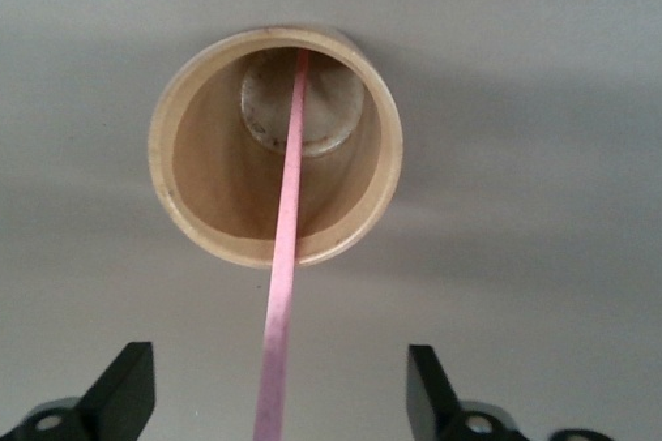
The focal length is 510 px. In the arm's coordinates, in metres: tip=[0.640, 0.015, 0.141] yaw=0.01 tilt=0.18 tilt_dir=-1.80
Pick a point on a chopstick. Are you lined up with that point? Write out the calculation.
Chopstick: pixel (286, 253)
Spot straight below the gripper: (284, 362)
Offset right in the picture: about 0.000 m
Offset up in the picture: about 0.031 m
Picture right, in the arm's axes = (cos(yaw), sin(yaw)) = (cos(0.01), sin(0.01)) = (1.000, 0.010)
Picture up, in the arm's axes = (-sin(yaw), cos(yaw)) = (-0.010, 1.000)
Move = offset right * picture right + offset up * picture up = 0.000 * (1.000, 0.010) + 0.031 * (-0.010, 1.000) = (0.000, 0.031) m
Goal = tip + move = (0.640, 0.015) + (0.000, 0.031) = (0.640, 0.046) m
Length of the move = sqrt(0.000^2 + 0.031^2) = 0.031 m
Lined up (within 0.02 m)? 0.031 >= 0.02, so no
